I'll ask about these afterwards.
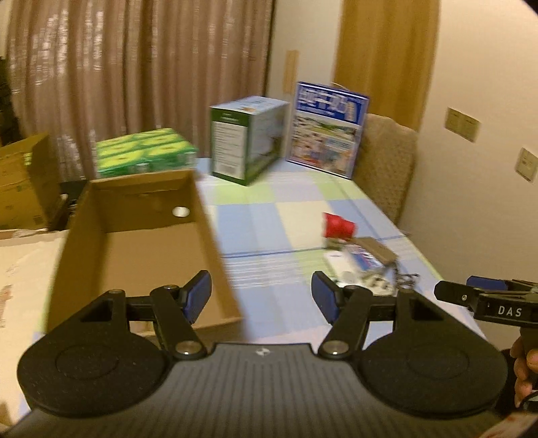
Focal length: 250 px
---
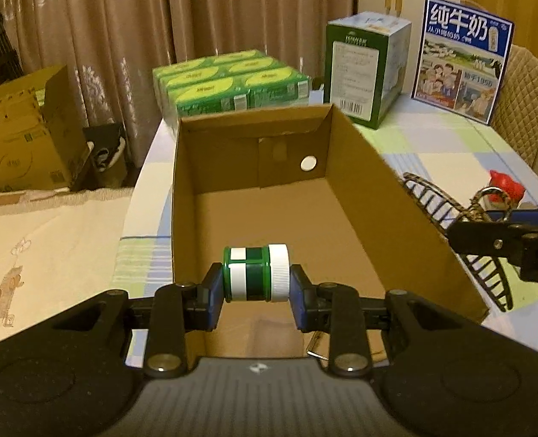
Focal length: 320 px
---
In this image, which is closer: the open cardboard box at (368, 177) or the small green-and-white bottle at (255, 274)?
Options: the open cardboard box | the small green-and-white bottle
the small green-and-white bottle
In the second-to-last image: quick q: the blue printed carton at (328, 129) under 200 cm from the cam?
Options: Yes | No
Yes
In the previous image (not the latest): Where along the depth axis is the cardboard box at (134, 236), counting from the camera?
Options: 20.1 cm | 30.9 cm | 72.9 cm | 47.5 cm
47.5 cm
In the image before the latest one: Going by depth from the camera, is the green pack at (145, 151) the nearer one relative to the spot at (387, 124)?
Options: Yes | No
Yes
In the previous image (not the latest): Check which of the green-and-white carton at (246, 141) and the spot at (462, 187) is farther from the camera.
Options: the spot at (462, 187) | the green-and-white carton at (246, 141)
the spot at (462, 187)
